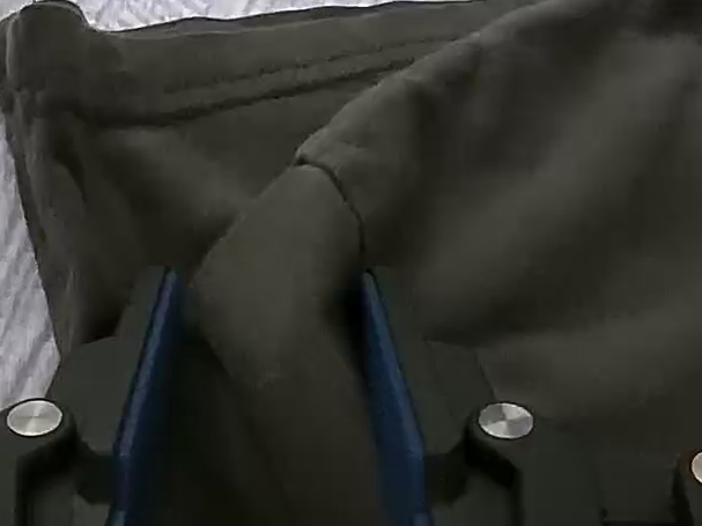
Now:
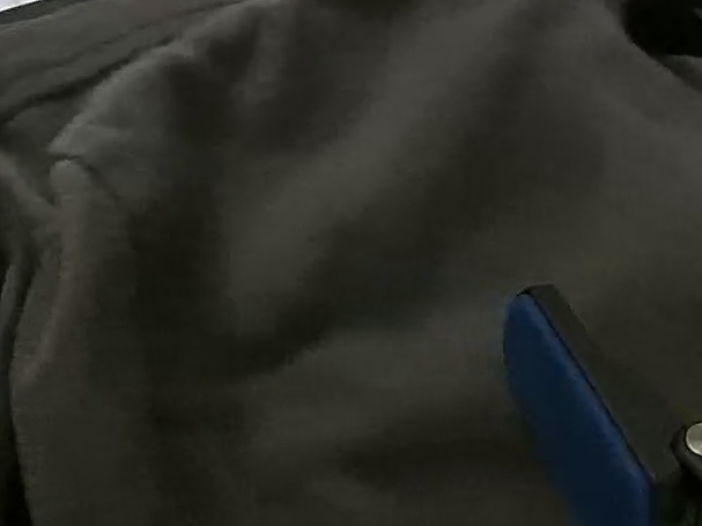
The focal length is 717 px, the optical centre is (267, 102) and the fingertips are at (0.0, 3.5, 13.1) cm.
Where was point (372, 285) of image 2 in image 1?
[556, 292]
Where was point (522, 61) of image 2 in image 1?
[673, 121]
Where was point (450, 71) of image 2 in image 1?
[627, 122]
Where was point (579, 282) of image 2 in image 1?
out of view
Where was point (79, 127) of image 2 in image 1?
[327, 136]
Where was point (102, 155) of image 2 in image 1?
[347, 166]
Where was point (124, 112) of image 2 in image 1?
[369, 127]
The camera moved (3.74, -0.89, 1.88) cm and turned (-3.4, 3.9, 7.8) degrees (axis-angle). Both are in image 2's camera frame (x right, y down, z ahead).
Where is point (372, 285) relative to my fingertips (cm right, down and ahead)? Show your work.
Match in image 1: (556, 292)
Lens distortion: too large to triangulate
Depth by eye ≈ 12.4 cm
Right of the camera ≈ 1.9 cm
Down from the camera ≈ 3.3 cm
From the fingertips = (right, down, depth) - fingertips = (1.9, 3.3, 12.4) - (0.0, 3.5, 13.1) = (1.9, -0.2, -0.7) cm
Between the fingers? yes
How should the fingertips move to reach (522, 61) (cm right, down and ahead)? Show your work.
Match in image 1: (673, 121)
Lens distortion: too large to triangulate
Depth by eye ≈ 15.7 cm
Right of the camera ≈ 5.8 cm
Down from the camera ≈ -0.9 cm
From the fingertips = (right, down, depth) - fingertips = (5.8, -0.9, 15.7) - (0.0, 3.5, 13.1) = (5.8, -4.4, 2.6) cm
Between the fingers? no
